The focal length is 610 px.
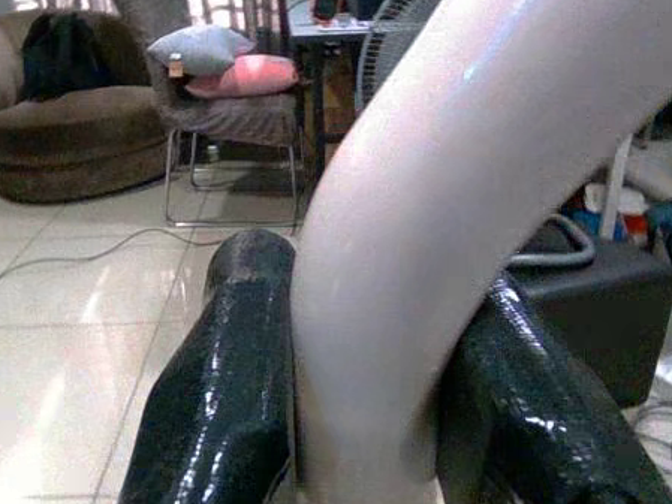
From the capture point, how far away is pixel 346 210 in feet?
0.218

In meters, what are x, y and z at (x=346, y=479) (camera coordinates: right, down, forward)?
(0.001, 0.029, 0.078)

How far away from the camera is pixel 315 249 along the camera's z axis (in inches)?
2.75

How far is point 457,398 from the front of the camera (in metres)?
0.067

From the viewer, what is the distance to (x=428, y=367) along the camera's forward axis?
0.069 meters

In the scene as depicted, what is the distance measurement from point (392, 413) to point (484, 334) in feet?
0.049

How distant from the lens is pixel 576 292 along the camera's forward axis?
0.977 metres

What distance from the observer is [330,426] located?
0.244 feet

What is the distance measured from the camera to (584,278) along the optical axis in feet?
3.254

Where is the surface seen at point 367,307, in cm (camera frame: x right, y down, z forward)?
(0.3, 0.6, 6.6)

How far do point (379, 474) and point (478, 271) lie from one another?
30 millimetres

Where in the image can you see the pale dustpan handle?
(424, 259)

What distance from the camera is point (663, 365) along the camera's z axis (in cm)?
119.1
